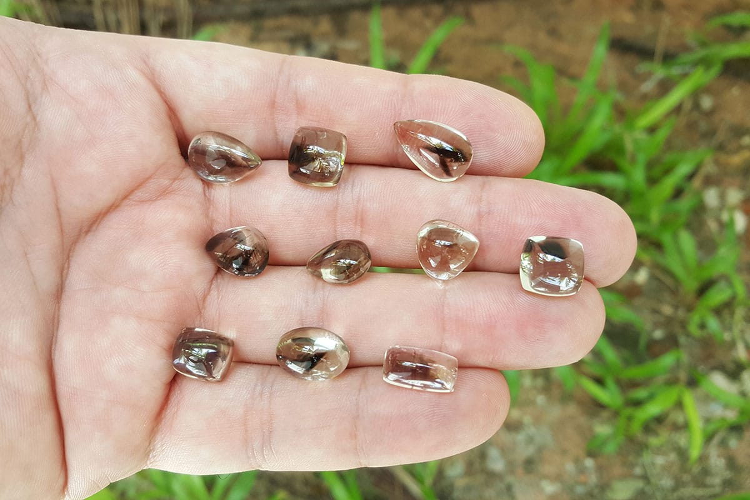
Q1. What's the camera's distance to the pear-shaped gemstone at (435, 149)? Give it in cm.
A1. Somewhere near 17.4 cm.

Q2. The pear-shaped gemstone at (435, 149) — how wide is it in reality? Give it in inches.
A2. Close to 0.4 in.

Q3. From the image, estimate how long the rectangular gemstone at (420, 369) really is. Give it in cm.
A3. My estimate is 1.4 cm.

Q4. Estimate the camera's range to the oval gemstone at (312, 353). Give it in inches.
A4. I'd say 6.5 in.

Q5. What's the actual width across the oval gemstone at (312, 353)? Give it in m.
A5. Just about 0.009 m.

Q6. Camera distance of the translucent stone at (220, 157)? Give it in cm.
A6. Roughly 17.5 cm.

